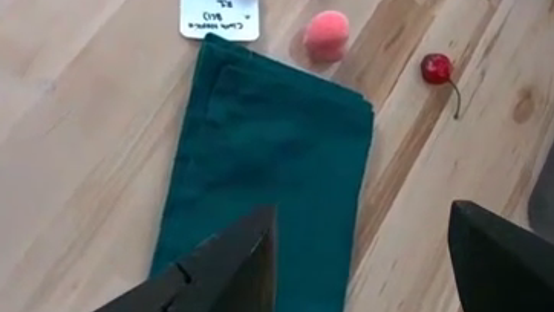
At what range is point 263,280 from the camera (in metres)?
0.089

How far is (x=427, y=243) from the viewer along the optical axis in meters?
0.358

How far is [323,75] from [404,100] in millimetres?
67

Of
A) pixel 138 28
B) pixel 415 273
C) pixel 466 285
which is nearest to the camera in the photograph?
pixel 466 285

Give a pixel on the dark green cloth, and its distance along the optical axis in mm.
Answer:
(263, 181), 318 mm

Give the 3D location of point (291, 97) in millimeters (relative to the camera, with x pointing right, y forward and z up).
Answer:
(10, 326, 39)

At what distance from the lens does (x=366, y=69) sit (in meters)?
0.357

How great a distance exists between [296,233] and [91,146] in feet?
0.439

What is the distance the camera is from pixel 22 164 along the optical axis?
11.33 inches

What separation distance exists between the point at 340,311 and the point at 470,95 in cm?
19.7

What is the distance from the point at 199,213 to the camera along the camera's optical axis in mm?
302

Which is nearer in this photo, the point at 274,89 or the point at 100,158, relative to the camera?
the point at 100,158

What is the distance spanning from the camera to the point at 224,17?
1.071 feet

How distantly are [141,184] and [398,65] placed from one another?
0.660 ft

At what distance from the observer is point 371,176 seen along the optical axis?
350 millimetres

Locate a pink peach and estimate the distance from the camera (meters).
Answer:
[325, 35], 0.323 meters

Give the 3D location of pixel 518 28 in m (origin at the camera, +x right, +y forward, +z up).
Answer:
(0.208, 0.406, 0.111)

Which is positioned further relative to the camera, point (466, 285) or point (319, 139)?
point (319, 139)

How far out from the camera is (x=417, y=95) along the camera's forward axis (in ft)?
1.209

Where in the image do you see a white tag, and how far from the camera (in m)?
(219, 11), 0.327 m
